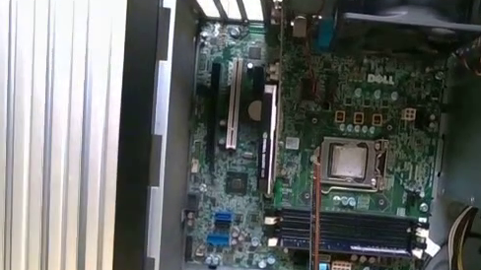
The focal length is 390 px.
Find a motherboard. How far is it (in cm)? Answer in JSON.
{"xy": [342, 107], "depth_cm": 38.5}
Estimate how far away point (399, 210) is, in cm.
39.4
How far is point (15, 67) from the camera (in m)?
0.397
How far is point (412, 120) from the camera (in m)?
0.386
